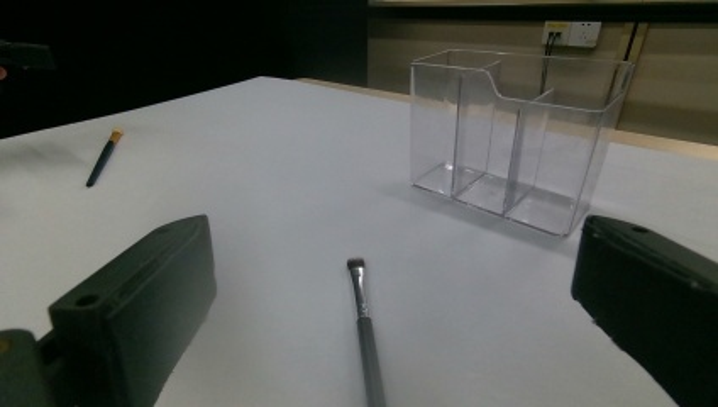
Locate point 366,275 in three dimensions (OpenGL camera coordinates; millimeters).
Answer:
(5, -43, -220)

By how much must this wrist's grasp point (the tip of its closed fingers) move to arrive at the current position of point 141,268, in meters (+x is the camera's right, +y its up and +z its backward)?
(-0.047, -0.005, 0.048)

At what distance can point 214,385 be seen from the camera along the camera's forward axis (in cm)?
16.4

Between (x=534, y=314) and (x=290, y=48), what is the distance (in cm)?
114.6

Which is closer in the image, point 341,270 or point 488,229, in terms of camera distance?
point 341,270

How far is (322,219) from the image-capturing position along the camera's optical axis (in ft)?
0.902

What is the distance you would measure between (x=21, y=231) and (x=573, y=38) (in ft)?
4.929

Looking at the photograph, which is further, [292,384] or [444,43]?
[444,43]

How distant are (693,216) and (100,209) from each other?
1.482 feet

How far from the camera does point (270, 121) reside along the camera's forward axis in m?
0.490

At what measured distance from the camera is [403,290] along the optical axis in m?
0.207

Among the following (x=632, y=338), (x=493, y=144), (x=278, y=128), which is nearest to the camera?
(x=632, y=338)

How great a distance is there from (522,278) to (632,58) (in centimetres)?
136.2

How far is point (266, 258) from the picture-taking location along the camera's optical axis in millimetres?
239

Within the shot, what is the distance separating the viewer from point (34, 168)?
39.4 cm

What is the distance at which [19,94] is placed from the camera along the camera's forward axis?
72.6cm

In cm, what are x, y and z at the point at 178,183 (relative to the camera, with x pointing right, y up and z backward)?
(-16.7, 1.7, -34.2)

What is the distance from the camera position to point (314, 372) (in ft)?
0.546

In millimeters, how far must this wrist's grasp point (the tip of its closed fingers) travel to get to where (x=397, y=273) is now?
113

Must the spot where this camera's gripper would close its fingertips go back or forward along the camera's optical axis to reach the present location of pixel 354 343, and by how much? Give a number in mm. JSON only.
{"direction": "forward", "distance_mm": 66}

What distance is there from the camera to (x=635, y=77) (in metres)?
1.203

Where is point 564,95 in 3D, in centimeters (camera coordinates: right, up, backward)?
(14.3, 7.4, -25.4)

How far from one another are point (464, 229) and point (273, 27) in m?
1.035

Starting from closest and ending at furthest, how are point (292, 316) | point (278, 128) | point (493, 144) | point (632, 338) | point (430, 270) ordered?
point (632, 338)
point (292, 316)
point (430, 270)
point (493, 144)
point (278, 128)

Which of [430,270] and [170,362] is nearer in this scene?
[170,362]

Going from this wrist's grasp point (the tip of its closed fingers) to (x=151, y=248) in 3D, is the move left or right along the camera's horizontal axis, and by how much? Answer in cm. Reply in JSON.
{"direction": "left", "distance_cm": 4.9}

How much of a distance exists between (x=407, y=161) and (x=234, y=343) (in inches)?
9.07
